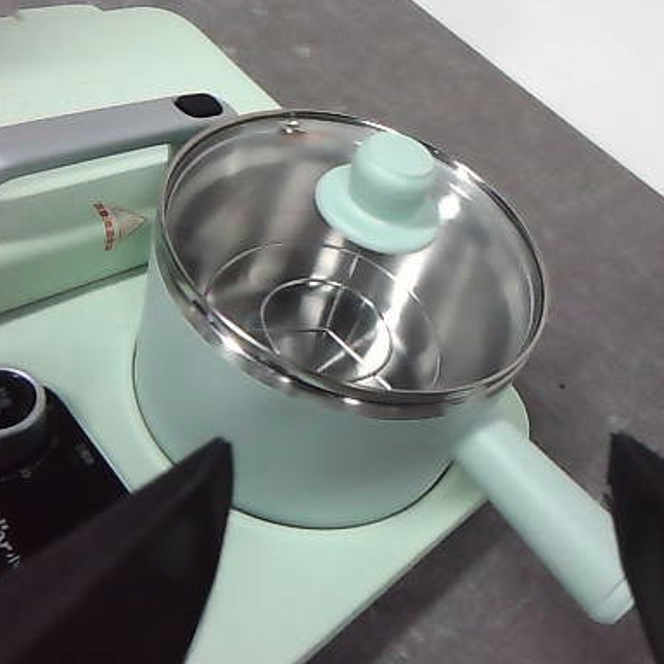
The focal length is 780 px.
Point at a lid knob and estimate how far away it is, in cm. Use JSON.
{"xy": [374, 199], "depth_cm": 27.8}
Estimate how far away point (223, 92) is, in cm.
44.1
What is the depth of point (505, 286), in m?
0.334
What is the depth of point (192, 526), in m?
0.103
